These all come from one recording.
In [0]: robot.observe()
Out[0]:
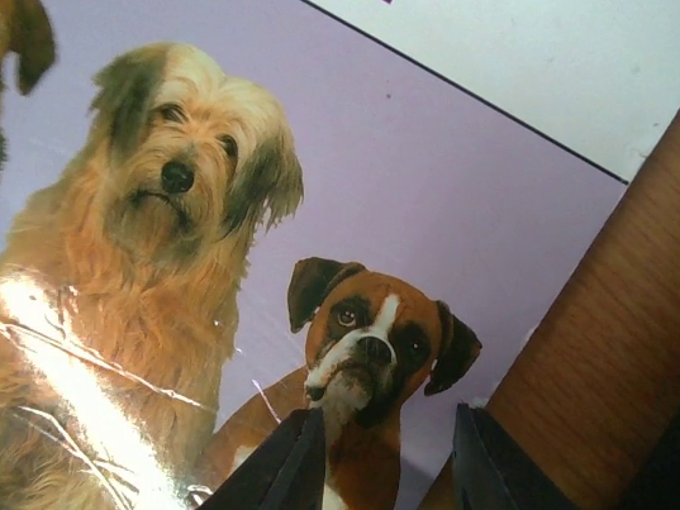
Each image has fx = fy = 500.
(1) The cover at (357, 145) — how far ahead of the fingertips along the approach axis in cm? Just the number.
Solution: 1.9
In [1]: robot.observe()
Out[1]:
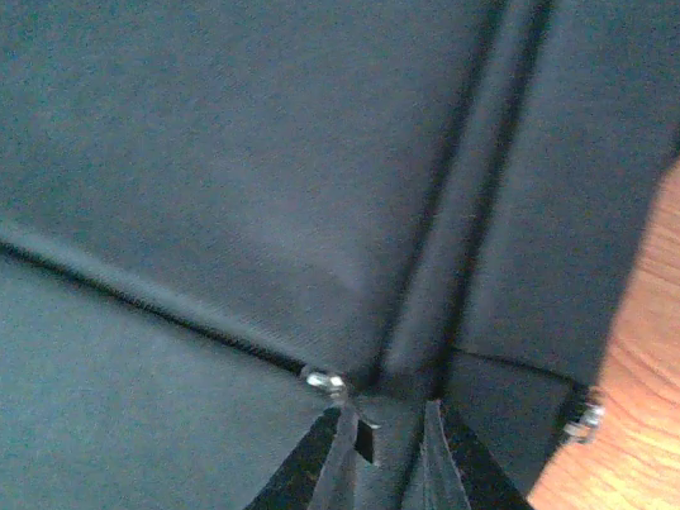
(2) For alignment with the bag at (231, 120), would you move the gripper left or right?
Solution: left
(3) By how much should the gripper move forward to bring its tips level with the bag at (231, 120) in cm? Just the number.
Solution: 6.2
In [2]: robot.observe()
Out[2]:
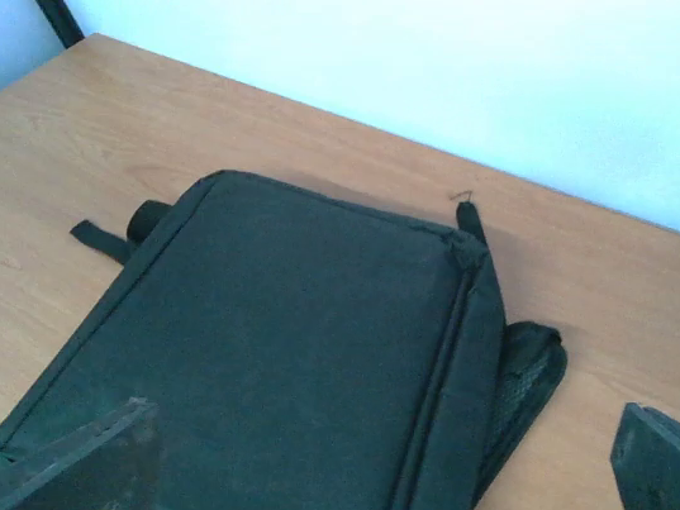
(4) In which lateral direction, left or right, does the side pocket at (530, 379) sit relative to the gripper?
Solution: right
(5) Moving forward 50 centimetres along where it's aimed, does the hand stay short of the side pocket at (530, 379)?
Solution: no
